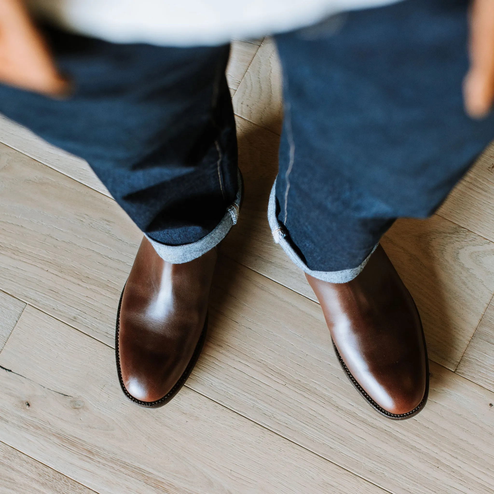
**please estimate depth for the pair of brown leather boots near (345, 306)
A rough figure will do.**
About 74 cm.

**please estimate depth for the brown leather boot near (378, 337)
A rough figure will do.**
About 76 cm.

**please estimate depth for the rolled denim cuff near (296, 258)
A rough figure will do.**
About 70 cm.

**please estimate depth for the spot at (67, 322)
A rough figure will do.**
About 82 cm.

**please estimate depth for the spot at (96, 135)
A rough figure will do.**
About 49 cm.

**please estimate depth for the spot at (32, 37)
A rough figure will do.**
About 43 cm.

